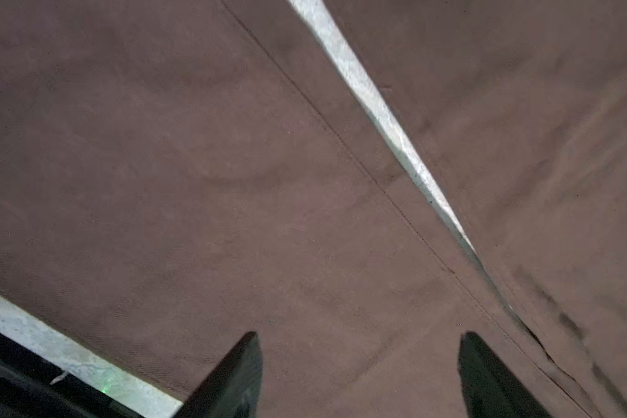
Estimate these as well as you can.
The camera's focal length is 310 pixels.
Prompt: Relative to my gripper, is the brown cloth at (167, 183) on the left or the right?
Response: left

Prompt: How far in front of the tool tip does the brown cloth at (167, 183) sit along the gripper's axis, ignoring sideways offset?
Response: 10 cm

